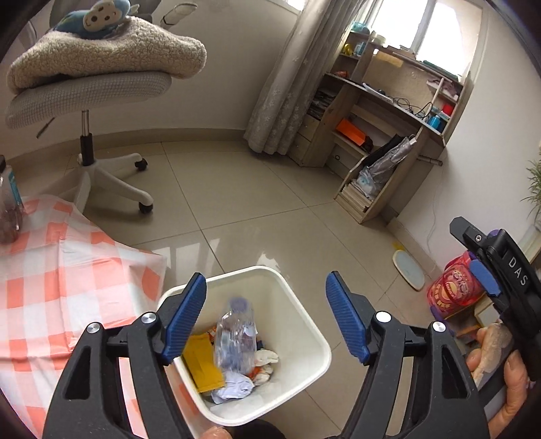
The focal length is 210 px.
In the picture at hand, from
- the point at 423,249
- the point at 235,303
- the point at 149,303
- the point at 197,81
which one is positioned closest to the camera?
the point at 149,303

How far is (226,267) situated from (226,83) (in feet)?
3.617

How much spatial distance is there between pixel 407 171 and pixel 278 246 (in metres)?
0.994

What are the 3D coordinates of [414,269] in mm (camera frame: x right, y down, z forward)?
(898, 280, 1013)

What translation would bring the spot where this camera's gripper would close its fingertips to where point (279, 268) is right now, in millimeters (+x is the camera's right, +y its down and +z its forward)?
(46, 128, 611)

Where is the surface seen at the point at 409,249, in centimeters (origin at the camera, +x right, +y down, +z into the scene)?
(96.3, 17.5, 115.5)

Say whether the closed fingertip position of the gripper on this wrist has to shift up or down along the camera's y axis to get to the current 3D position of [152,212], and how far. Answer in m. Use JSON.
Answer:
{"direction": "up", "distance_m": 0.076}

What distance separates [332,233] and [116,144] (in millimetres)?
1317

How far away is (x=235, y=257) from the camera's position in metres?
0.711

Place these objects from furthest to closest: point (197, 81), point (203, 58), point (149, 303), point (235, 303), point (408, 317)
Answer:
point (197, 81) > point (408, 317) > point (203, 58) > point (235, 303) > point (149, 303)

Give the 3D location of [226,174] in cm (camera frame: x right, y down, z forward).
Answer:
(-21.1, -26.0, 106.7)

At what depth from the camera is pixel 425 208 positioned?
3.398ft

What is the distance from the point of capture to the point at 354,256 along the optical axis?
93.5cm

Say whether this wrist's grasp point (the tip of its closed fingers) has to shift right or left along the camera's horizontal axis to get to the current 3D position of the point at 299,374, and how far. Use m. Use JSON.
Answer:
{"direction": "right", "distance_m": 0.064}

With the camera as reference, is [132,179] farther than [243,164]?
No

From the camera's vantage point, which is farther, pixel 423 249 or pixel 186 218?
pixel 423 249

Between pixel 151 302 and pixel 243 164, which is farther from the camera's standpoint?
pixel 243 164

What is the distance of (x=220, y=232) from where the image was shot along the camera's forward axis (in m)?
0.771

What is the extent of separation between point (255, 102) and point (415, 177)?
3.960ft

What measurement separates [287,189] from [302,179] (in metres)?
0.220

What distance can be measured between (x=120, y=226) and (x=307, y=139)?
4.072ft

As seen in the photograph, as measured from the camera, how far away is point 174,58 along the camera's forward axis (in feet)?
1.127

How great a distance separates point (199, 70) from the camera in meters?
0.435

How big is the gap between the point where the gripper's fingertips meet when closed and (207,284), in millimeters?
219

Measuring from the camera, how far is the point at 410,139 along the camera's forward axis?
0.816 metres

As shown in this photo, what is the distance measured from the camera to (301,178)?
4.384 feet

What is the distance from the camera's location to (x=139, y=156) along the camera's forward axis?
808 millimetres
